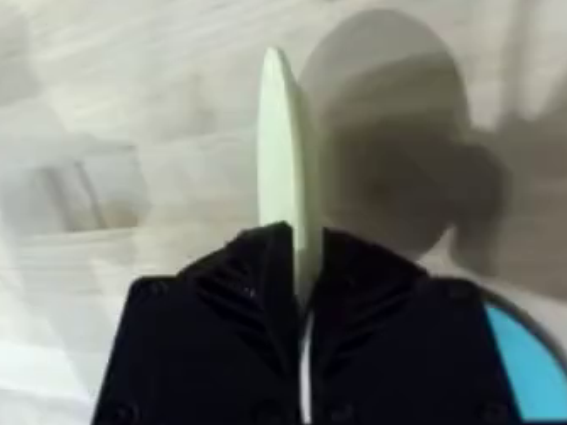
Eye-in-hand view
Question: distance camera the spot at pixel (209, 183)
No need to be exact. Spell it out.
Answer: Thirty-three centimetres.

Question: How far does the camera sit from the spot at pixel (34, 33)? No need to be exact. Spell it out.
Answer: Thirty-seven centimetres.

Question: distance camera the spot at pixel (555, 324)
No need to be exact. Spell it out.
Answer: Twenty-four centimetres.

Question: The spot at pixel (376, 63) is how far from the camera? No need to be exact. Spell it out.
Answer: Twenty-five centimetres.

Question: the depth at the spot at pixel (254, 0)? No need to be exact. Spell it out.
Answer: Twenty-seven centimetres.

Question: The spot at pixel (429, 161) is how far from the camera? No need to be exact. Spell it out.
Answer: Twenty-five centimetres.

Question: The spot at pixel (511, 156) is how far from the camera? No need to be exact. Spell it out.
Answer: Twenty-three centimetres.

